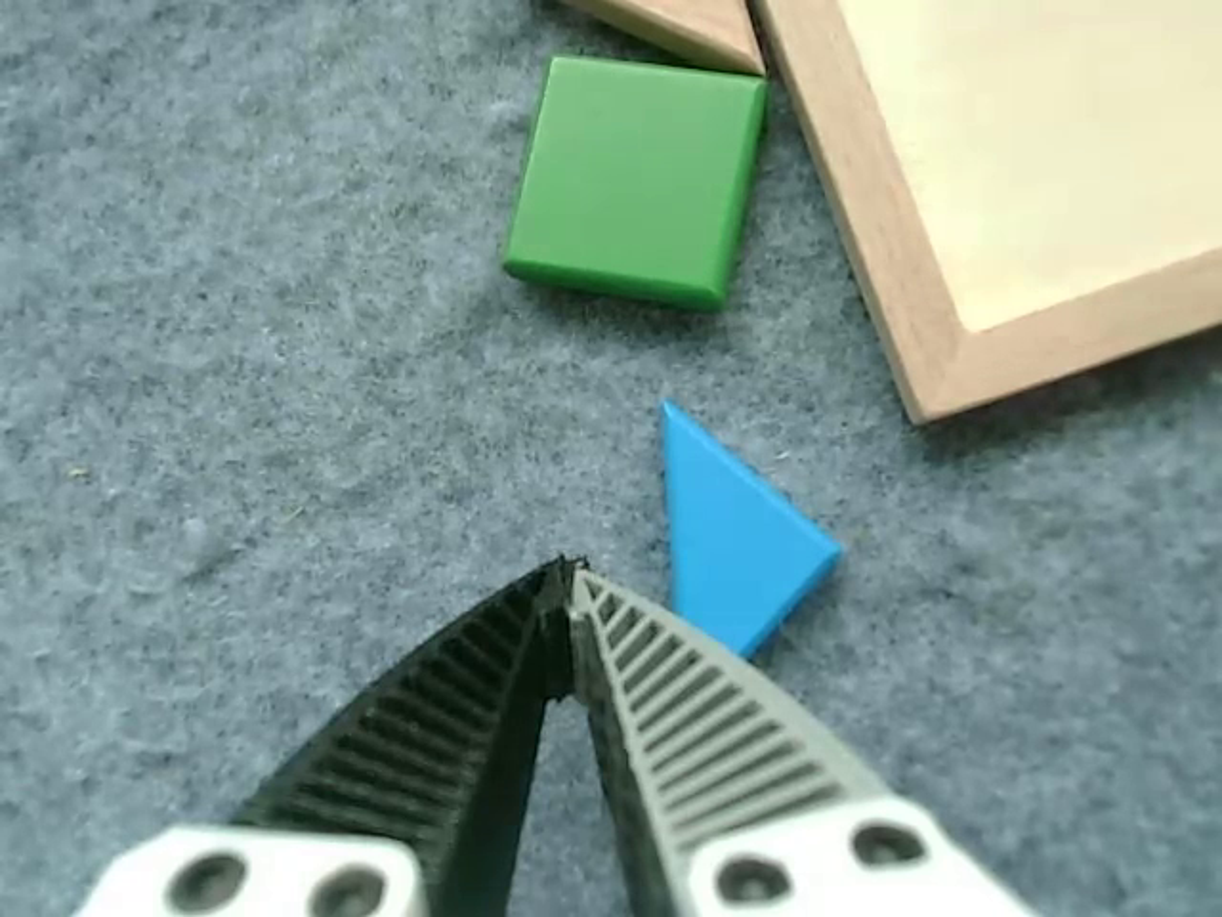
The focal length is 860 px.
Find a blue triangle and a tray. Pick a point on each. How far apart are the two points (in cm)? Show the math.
Blue triangle: pixel (736, 537), depth ≈ 12.6 cm
Tray: pixel (879, 287), depth ≈ 12.6 cm
Offset in the image plane ≈ 4.2 cm
Depth offset = 12.6 - 12.6 = 0.0 cm
Straight-line distance = sqrt(offset in the image plane^2 + depth offset^2) = sqrt(4.2^2 + 0.0^2) = 4.2 cm
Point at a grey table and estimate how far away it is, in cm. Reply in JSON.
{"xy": [231, 383], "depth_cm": 15.2}
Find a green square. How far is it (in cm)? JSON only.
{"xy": [640, 176], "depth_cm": 13.2}
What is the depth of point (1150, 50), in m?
0.13
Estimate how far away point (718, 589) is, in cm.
12.6
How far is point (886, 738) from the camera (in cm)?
12.9
